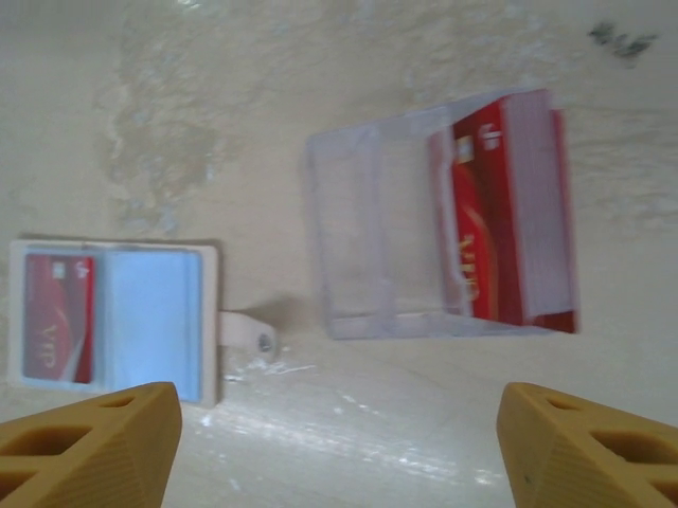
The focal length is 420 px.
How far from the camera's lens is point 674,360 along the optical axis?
217 millimetres

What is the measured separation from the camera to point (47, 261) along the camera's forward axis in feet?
0.935

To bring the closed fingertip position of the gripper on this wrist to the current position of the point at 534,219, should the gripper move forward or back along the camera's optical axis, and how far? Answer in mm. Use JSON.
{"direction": "forward", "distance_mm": 62}

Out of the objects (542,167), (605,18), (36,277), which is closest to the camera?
(542,167)

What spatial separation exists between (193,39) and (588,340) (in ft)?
0.976

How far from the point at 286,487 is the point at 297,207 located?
17.6cm

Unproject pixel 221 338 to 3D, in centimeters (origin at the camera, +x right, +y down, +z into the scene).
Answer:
(-7.4, 5.6, 26.8)

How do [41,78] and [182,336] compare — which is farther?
[41,78]

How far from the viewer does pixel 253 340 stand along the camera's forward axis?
0.264 m

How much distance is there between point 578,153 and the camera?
0.733ft

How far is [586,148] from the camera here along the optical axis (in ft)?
0.730

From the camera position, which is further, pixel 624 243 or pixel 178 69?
pixel 178 69

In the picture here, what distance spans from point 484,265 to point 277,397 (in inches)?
6.19

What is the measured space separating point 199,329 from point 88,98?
177 mm

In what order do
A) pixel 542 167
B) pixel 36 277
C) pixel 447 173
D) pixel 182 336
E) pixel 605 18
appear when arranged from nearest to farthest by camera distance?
pixel 542 167 → pixel 447 173 → pixel 605 18 → pixel 182 336 → pixel 36 277

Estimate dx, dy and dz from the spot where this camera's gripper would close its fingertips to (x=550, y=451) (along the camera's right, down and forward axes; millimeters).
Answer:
(37, 2, -20)

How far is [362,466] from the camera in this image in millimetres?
252

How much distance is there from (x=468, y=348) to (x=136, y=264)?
216 mm

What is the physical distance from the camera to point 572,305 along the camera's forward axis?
155 millimetres

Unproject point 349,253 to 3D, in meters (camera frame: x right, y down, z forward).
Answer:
(0.008, 0.001, 0.250)

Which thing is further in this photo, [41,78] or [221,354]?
[41,78]

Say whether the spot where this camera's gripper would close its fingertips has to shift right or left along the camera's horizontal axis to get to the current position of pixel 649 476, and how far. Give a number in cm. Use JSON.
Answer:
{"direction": "right", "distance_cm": 4.3}

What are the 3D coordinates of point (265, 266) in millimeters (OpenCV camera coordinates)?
(-44, 9, 261)

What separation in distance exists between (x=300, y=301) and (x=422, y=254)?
79 mm

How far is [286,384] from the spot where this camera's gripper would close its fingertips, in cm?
17.6

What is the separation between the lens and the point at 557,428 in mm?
71

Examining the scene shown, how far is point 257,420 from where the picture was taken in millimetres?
265
